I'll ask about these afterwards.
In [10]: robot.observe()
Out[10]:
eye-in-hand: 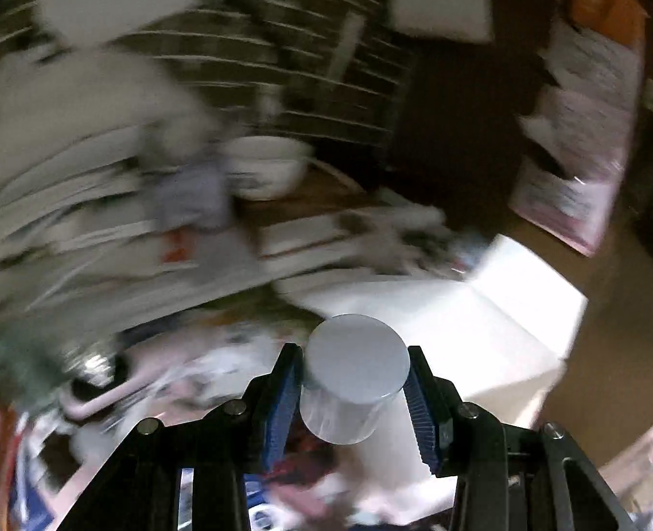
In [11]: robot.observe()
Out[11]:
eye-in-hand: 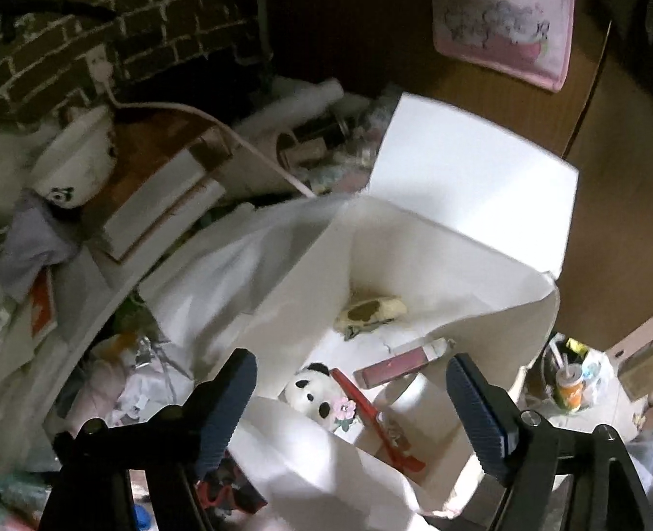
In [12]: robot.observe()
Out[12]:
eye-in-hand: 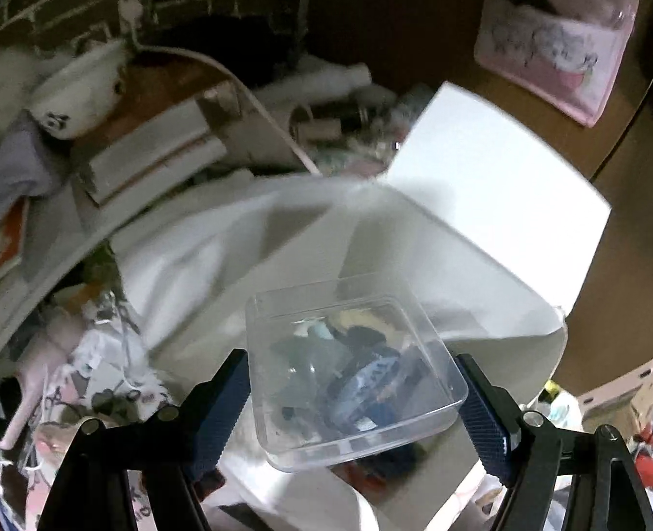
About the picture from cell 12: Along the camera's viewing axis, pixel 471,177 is 14.4 centimeters out.
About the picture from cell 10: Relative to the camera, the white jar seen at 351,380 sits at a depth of 10.7 centimeters.
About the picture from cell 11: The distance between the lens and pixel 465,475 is 10.7 centimeters.
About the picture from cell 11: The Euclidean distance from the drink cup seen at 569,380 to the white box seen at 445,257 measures 80.3 centimeters.
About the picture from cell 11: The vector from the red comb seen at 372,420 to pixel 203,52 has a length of 68.6 centimeters.
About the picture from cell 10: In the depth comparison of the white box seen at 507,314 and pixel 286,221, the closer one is the white box seen at 507,314.
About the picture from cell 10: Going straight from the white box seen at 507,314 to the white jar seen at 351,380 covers 25.1 centimeters.
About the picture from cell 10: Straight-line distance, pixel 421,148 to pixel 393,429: 66.6 centimeters.
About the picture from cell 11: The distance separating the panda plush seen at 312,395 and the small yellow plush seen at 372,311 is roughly 9.5 centimeters.
